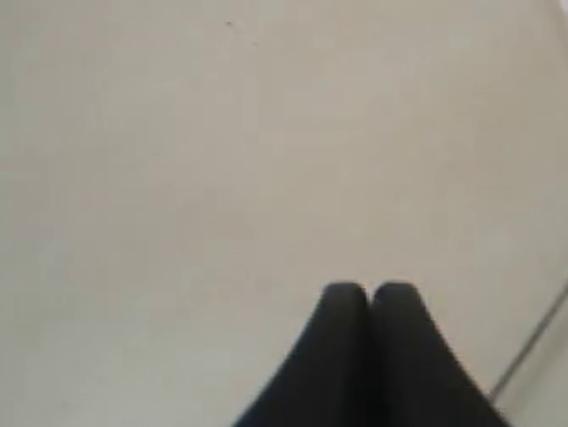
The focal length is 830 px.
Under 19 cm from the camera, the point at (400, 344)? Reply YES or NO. YES.
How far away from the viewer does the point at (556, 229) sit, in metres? Around 0.26 m.
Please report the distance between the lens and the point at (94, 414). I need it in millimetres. 302 mm from the camera.
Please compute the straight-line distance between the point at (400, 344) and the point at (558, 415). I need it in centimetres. It comes to 17 cm.
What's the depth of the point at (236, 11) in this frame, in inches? Roughly 12 in.
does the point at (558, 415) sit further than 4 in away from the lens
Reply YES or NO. YES.
